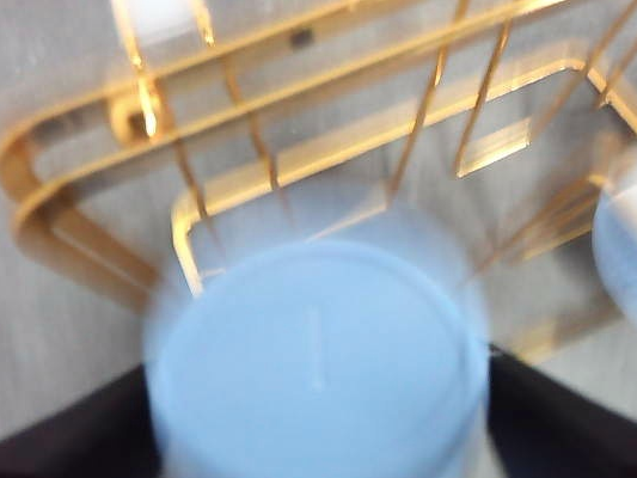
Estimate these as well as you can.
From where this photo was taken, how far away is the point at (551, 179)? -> About 0.261 meters.
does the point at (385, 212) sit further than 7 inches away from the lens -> Yes.
